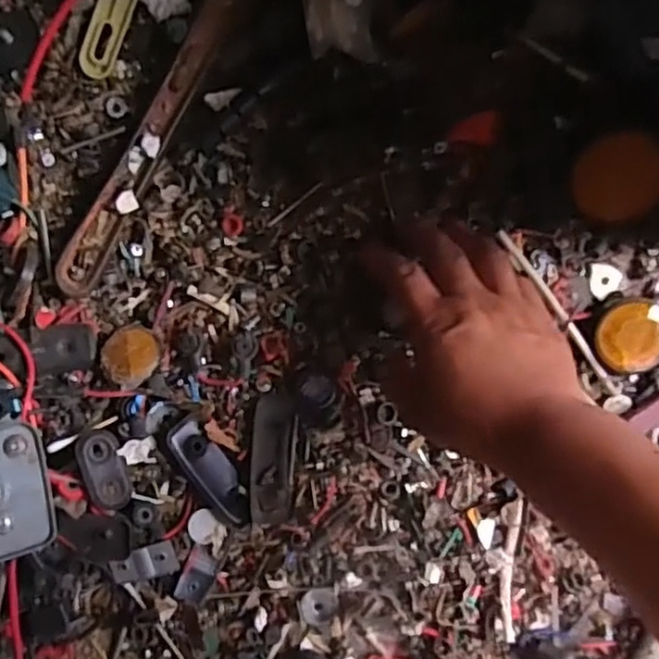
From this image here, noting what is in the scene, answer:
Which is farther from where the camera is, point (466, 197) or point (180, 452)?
point (466, 197)

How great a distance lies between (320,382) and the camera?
0.460 metres

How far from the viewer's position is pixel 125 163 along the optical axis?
44.2 cm

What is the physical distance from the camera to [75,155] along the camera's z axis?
0.463 m

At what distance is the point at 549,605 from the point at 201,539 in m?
0.239

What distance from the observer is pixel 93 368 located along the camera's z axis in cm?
44.6

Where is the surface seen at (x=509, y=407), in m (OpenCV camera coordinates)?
(0.084, 0.039, 0.345)

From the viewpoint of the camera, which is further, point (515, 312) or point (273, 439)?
point (273, 439)

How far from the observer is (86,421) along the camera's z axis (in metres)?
0.440

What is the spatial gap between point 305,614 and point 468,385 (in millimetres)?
208

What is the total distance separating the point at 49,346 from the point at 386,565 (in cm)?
26.6

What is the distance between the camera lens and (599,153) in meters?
0.470

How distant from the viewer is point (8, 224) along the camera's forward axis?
440mm

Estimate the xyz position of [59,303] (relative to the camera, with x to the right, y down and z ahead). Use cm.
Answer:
(-17.8, -1.7, 44.9)

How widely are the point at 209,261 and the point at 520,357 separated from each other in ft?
0.672

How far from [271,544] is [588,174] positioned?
307mm

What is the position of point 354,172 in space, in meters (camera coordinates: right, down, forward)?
(0.013, -0.098, 0.477)

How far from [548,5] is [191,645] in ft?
1.505

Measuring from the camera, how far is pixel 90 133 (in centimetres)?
45.5

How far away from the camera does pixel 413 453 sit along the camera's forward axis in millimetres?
466

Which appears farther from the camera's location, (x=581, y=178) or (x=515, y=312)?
(x=581, y=178)
